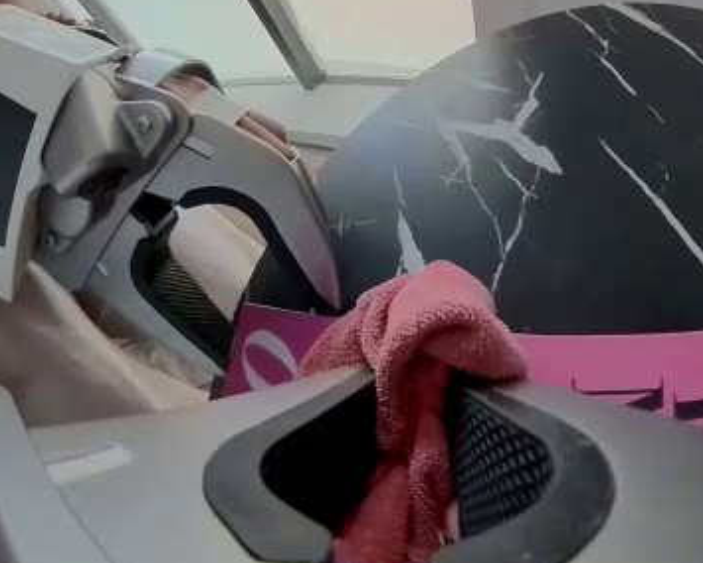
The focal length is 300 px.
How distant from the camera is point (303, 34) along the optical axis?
105.3 cm

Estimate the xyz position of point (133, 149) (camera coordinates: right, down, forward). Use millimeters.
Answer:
(-83, -45, 96)

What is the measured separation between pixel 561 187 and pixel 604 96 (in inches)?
3.59

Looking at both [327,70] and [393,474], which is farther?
[327,70]

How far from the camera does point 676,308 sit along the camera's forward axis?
0.318ft

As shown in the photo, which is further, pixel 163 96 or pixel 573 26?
pixel 573 26

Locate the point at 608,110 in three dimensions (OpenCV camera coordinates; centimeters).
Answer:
(17.1, -11.0, 13.2)

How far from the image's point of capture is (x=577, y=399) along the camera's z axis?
0.07 metres

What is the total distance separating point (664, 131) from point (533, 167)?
0.327 ft

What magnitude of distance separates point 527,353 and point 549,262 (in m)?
0.06

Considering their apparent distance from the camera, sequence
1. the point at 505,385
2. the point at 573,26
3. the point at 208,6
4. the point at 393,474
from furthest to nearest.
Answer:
the point at 208,6 → the point at 573,26 → the point at 393,474 → the point at 505,385

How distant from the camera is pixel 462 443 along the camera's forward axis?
0.10 metres

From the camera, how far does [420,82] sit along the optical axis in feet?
0.68

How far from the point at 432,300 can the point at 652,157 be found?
17.3 cm

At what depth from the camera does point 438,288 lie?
9.9 cm

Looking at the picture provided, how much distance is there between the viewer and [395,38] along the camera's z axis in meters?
0.90

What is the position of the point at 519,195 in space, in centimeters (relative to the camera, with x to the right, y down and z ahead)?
(9.6, -4.8, 14.9)

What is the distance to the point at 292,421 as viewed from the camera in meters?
0.08

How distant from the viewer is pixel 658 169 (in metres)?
0.11

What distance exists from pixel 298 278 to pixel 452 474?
10.4cm

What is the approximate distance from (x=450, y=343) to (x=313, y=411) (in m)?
0.04

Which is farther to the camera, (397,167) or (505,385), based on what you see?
(397,167)

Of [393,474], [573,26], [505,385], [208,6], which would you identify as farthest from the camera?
[208,6]
